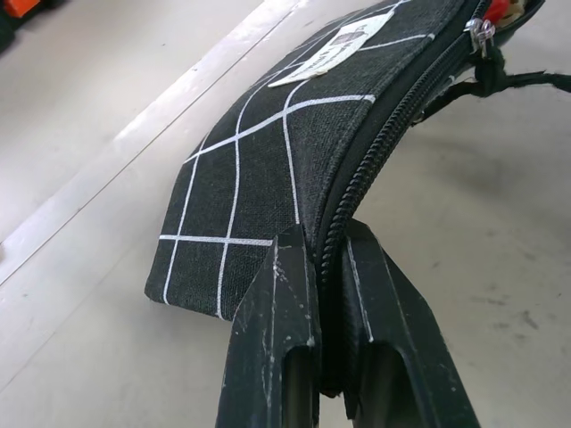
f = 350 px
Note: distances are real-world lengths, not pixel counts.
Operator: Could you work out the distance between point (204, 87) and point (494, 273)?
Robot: 19.4 centimeters.
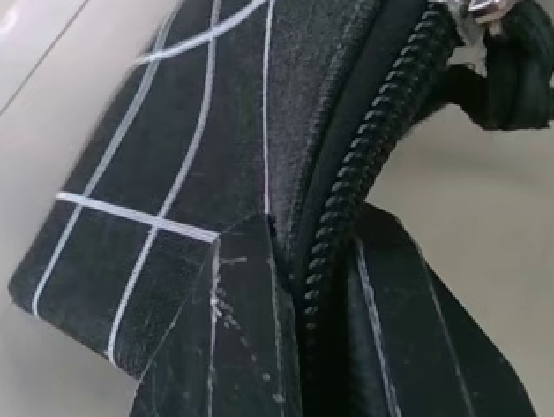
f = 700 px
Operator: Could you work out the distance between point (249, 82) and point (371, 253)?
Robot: 5.1 centimeters.
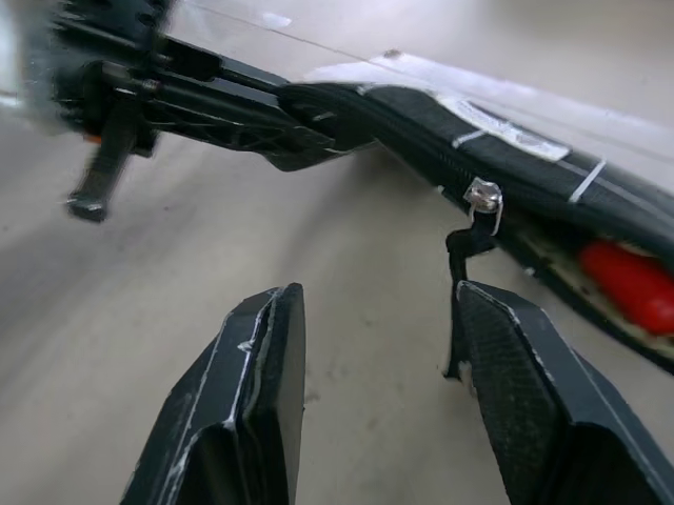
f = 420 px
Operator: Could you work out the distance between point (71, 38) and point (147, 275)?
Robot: 13.3 centimeters.
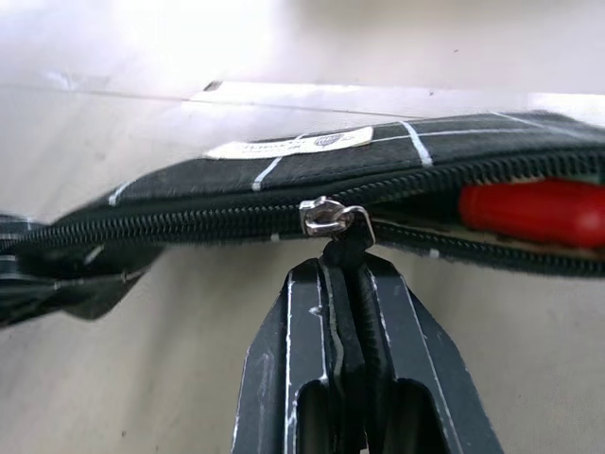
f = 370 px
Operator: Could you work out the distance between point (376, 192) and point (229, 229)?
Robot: 3.2 centimeters.
